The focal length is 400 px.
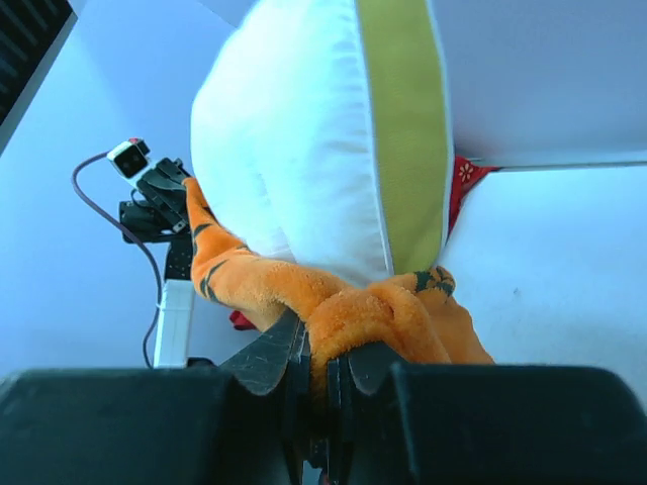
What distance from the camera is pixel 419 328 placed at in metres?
0.108

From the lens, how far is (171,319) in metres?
0.682

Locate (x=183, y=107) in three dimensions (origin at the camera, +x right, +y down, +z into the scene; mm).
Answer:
(-302, -300, 866)

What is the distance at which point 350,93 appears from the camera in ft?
0.545

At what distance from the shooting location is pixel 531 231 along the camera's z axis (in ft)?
2.432

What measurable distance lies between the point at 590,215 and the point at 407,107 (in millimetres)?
642

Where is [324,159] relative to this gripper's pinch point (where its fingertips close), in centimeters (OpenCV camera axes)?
(0.4, -5.6, 2.4)

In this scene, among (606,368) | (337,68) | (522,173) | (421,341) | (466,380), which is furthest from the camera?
(522,173)

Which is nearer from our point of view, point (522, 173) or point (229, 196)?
point (229, 196)

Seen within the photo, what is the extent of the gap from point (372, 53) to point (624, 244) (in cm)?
61.6

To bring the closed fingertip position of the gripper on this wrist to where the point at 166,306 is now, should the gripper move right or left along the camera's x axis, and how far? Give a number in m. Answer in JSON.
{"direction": "left", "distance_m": 0.262}

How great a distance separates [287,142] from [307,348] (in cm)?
11.4

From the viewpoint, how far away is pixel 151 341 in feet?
2.418

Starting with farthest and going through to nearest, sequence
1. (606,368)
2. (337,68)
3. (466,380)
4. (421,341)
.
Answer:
1. (606,368)
2. (337,68)
3. (421,341)
4. (466,380)

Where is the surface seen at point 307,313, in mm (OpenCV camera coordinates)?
(-4, 21, 119)

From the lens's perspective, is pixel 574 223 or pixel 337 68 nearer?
pixel 337 68

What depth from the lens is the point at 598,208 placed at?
2.145ft

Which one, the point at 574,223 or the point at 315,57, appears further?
the point at 574,223

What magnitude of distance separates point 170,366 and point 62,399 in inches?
28.61

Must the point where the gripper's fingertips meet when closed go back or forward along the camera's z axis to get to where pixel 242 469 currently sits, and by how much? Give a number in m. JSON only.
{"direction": "back", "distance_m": 0.106}

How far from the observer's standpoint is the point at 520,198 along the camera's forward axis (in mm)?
806

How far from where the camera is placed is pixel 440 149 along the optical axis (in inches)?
6.86

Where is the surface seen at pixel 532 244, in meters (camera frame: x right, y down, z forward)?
(0.387, -0.001, 0.729)

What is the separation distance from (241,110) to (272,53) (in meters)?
0.032

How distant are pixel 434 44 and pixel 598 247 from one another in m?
0.604

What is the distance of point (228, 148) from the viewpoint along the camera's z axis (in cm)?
21.0

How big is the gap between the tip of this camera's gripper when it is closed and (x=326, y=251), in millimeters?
34
